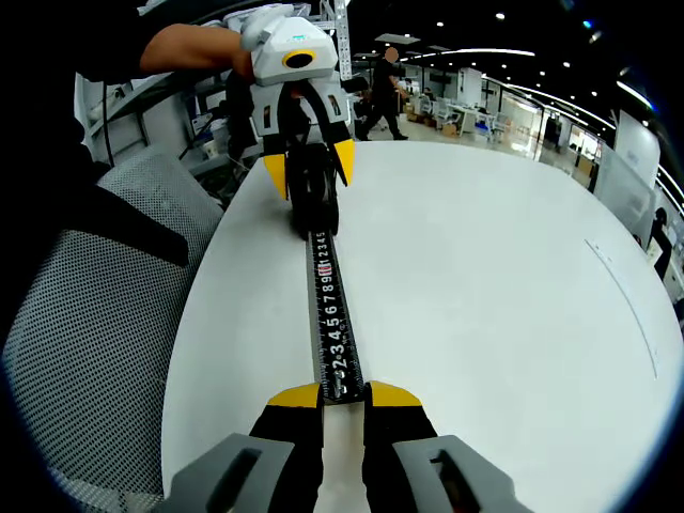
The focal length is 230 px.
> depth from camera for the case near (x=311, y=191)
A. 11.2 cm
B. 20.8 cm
B
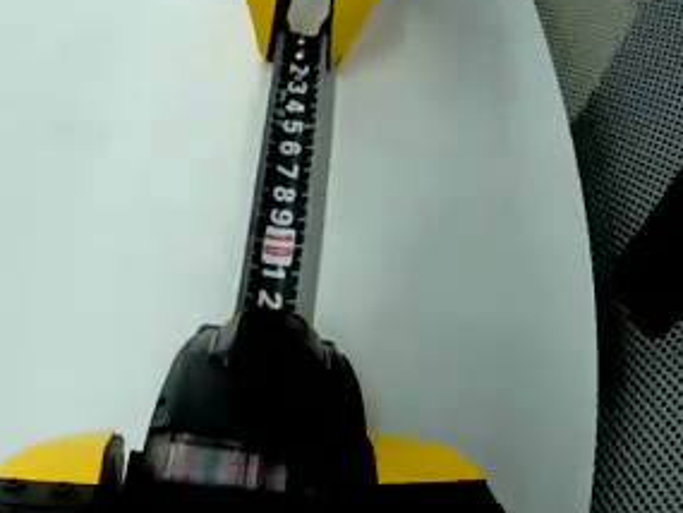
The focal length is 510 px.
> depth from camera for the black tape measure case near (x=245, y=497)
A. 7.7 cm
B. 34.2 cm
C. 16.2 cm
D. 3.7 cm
A
